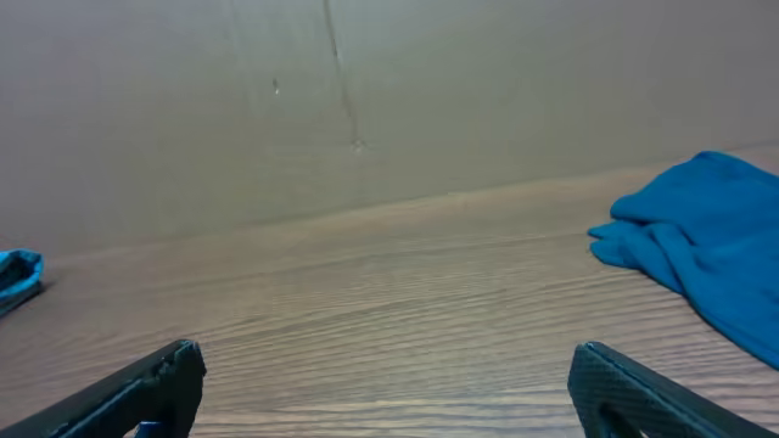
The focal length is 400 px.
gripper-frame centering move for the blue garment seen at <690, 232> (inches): right by 12 and down by 4
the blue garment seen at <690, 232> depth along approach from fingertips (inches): 11
